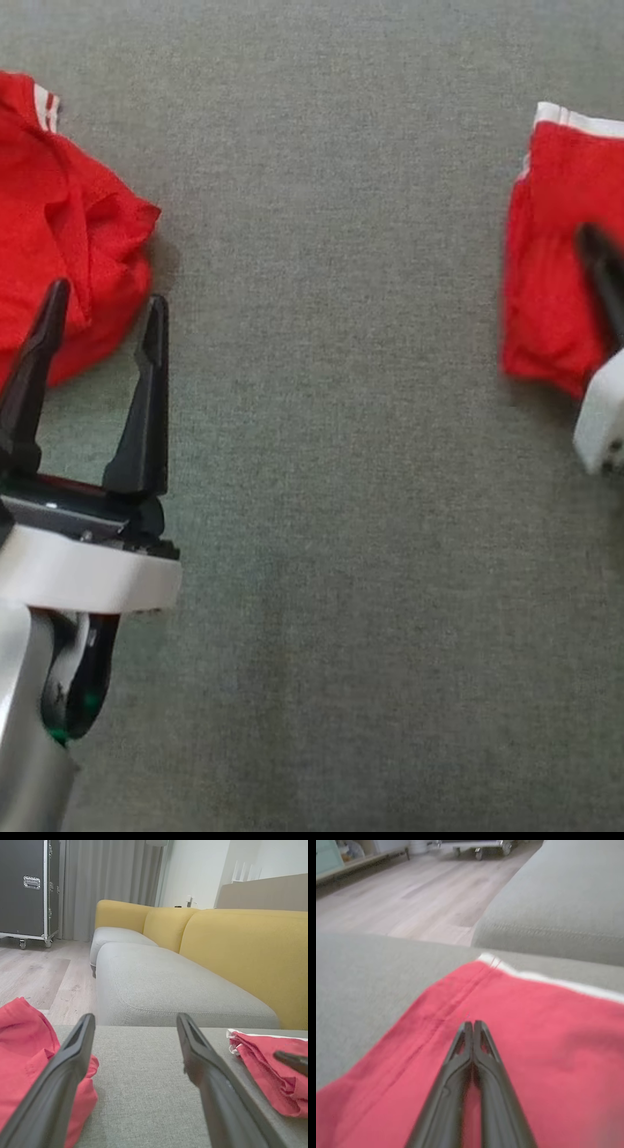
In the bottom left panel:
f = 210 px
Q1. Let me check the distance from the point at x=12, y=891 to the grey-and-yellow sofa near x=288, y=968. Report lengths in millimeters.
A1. around 2419 millimeters

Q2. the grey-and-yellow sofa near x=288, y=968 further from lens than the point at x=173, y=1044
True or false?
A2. true

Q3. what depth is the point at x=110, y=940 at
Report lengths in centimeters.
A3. around 161.7 centimeters

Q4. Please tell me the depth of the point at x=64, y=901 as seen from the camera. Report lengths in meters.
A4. around 3.085 meters

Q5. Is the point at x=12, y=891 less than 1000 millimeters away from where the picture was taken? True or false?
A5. false

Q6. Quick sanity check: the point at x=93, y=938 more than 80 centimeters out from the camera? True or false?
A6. true

